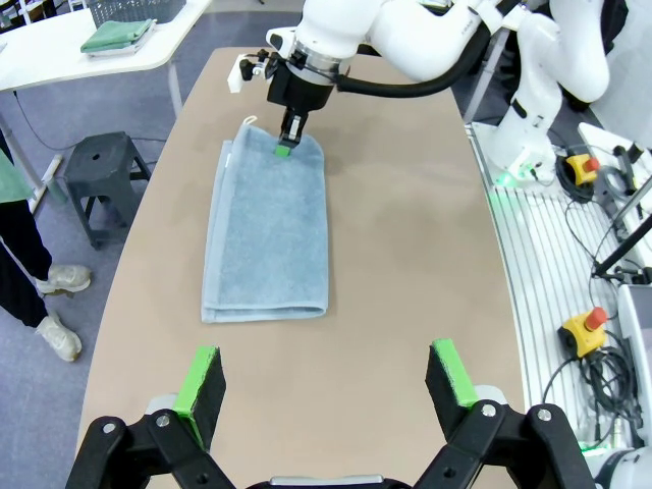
Question: From this view, does the towel located at (266, 264) appear wider than 10 inches? Reply YES or NO.
Answer: NO

Question: The green cloth located at (114, 35) stays put; to reach it, must the grey stool located at (98, 170) move farther from the camera or closer to it?
Answer: closer

Question: The green cloth located at (114, 35) remains still. In the picture, must the towel located at (266, 264) travel down or up to get to it?
Answer: up

Question: Which side is the towel located at (266, 264) on compared to the green cloth located at (114, 35) in the image, right or left?
Answer: right

Question: Would getting the towel located at (266, 264) to the grey stool located at (98, 170) involve moving it closer to the camera or farther from the camera?
Answer: farther

